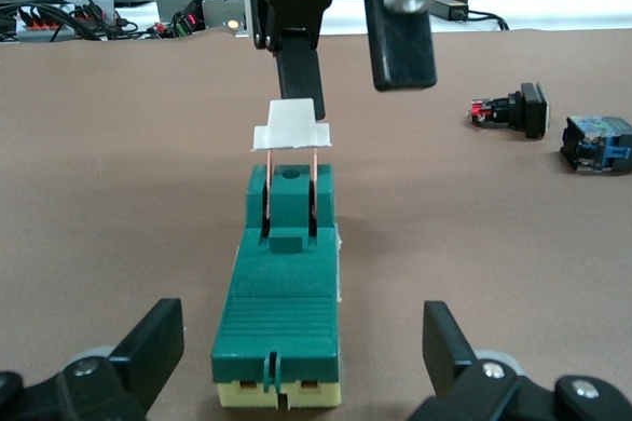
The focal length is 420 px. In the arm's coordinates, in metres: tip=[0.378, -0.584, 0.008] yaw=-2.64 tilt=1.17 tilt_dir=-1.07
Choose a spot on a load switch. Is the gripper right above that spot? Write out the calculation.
Load switch: pixel (284, 303)
Going straight down, the gripper lands at: (302, 324)
Gap right in the picture ≈ -0.006 m
Gap up in the picture ≈ -0.001 m
Picture right, in the arm's axes = (cos(yaw), sin(yaw)) = (cos(-2.64), sin(-2.64)) = (-0.877, -0.481)
Picture up, in the arm's axes = (-sin(yaw), cos(yaw)) = (0.481, -0.877)
Move = gap right × picture right + gap up × picture up = -0.006 × (-0.877, -0.481) + (-0.001) × (0.481, -0.877) = (0.005, 0.004) m
Target = tip + move = (0.378, -0.584) + (0.005, 0.004) = (0.383, -0.580) m
Length of the move = √(0.005² + 0.004²) = 0.006 m
Lined up (within 0.02 m)? 0.006 < 0.02, so yes
